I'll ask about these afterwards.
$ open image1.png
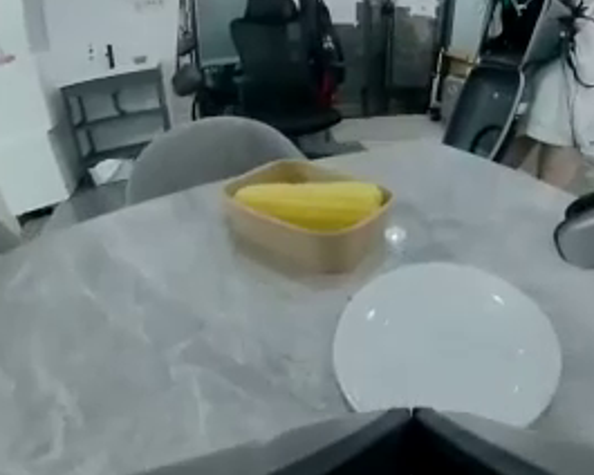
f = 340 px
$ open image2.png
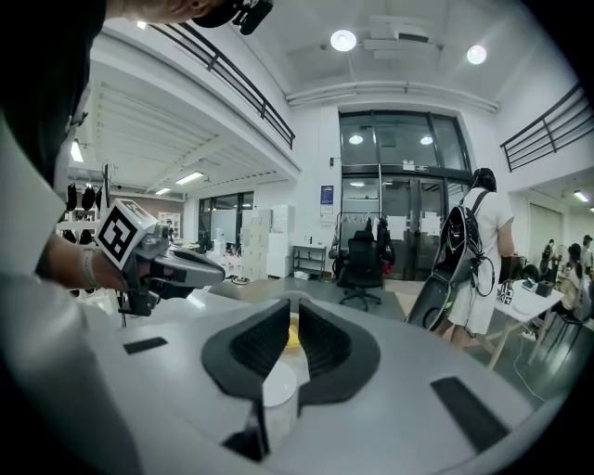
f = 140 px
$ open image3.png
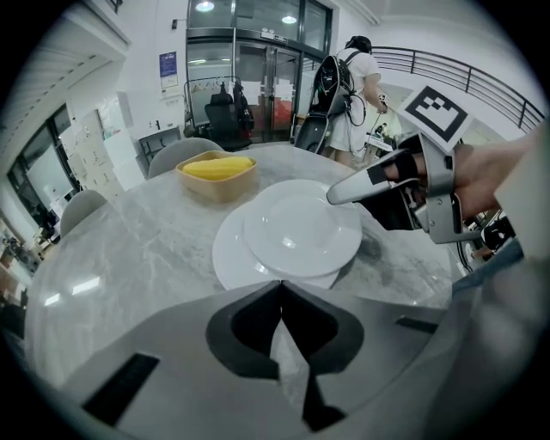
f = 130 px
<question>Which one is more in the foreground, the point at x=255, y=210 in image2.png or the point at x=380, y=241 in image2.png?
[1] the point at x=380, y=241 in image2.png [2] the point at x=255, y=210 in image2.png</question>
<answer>[1] the point at x=380, y=241 in image2.png</answer>
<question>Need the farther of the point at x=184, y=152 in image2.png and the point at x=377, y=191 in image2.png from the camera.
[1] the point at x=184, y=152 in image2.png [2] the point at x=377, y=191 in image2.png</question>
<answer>[2] the point at x=377, y=191 in image2.png</answer>
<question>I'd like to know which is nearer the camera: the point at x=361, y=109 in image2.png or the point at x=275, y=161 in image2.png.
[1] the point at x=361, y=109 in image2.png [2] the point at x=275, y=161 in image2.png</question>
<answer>[2] the point at x=275, y=161 in image2.png</answer>
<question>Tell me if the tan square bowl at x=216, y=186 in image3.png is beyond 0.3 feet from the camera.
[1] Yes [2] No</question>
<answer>[1] Yes</answer>
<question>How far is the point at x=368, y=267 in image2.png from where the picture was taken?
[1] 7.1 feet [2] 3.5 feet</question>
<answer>[1] 7.1 feet</answer>
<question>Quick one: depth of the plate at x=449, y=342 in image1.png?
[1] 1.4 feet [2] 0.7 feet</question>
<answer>[2] 0.7 feet</answer>
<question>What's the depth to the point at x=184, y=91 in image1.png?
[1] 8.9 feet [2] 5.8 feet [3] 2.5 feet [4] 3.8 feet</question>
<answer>[1] 8.9 feet</answer>
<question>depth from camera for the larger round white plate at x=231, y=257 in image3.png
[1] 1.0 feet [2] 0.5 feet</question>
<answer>[2] 0.5 feet</answer>
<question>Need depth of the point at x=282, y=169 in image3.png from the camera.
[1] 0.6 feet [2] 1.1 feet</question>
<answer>[2] 1.1 feet</answer>
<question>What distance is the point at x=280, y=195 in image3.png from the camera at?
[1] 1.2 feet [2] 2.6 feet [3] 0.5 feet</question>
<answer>[3] 0.5 feet</answer>
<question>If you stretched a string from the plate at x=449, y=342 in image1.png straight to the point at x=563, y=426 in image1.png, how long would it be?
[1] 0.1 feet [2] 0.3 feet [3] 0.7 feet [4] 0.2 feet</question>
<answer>[2] 0.3 feet</answer>
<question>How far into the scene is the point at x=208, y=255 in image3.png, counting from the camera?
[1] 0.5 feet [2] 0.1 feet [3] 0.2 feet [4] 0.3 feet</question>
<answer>[1] 0.5 feet</answer>
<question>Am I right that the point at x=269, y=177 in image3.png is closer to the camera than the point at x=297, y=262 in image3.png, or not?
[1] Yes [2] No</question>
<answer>[2] No</answer>
